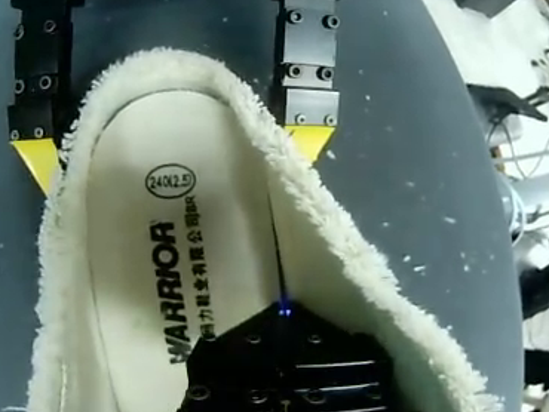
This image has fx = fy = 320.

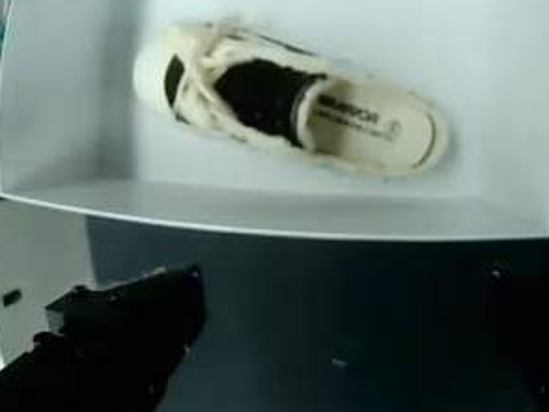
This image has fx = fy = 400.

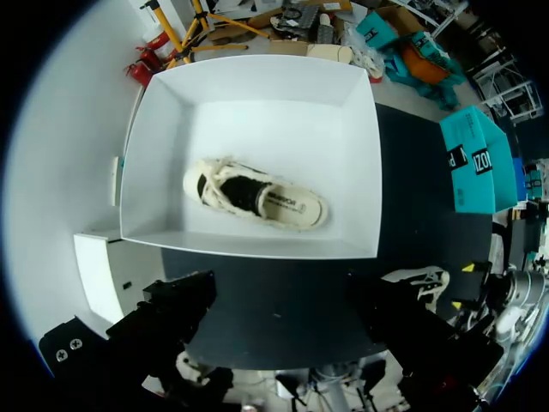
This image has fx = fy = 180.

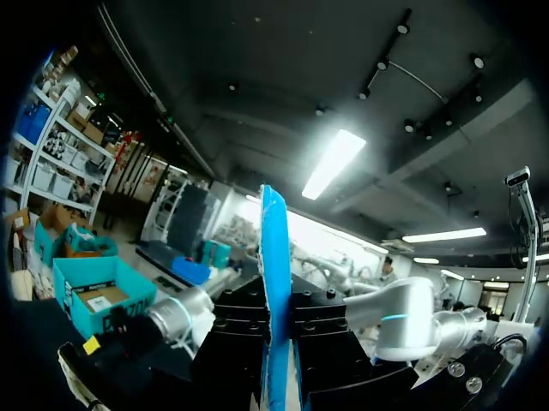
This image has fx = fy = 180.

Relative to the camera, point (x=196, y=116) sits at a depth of 272 cm.
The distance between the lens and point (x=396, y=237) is 411 cm.
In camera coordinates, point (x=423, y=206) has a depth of 257 cm.
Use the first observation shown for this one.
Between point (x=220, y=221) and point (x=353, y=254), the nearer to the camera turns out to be point (x=353, y=254).
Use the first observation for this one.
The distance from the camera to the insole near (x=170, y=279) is 10 cm.
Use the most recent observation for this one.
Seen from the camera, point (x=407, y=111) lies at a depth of 136 cm.
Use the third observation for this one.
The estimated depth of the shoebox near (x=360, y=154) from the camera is 26 cm.
